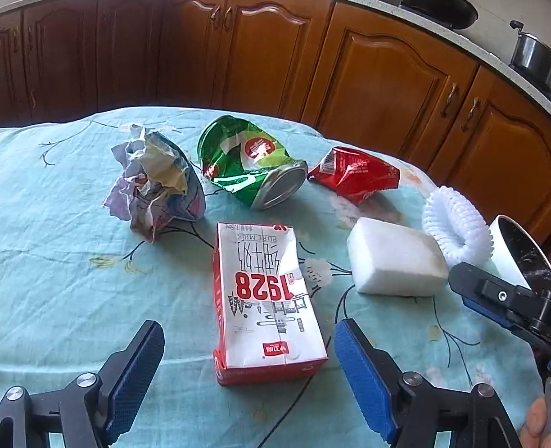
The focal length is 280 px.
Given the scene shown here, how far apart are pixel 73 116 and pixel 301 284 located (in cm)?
137.2

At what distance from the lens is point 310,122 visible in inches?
36.93

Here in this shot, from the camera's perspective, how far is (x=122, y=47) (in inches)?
38.58

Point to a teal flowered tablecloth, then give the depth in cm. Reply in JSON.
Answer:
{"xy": [20, 285], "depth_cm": 13.2}

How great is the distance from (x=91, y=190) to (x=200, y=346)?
0.175 meters

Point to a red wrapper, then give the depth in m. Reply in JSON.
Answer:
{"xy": [353, 172], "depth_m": 0.262}

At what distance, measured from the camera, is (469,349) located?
0.602 feet

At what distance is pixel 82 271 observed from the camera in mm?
158

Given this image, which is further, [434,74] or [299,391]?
[434,74]

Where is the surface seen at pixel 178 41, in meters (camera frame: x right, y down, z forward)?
(-0.422, -0.875, 1.063)

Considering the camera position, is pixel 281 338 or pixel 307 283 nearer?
pixel 281 338

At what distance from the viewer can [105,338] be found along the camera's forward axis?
0.431 ft

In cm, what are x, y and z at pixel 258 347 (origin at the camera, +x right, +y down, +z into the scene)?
(-0.7, 5.6, 11.9)

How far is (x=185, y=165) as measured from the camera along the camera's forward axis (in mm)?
184

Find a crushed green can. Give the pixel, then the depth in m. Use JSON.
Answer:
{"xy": [250, 163], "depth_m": 0.236}

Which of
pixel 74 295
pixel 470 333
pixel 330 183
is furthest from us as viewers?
pixel 330 183

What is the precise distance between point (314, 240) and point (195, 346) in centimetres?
13.0

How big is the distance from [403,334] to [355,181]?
0.479 feet

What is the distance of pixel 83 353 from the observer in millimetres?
120

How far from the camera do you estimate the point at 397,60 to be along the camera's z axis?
0.652 meters
